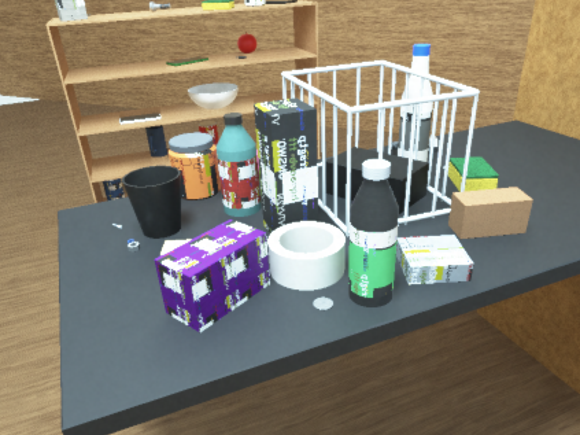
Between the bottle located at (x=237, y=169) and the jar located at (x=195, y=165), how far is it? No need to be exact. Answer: roughly 11 cm
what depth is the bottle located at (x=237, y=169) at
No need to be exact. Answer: roughly 80 cm
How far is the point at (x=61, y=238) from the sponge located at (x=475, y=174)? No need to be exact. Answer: roughly 72 cm
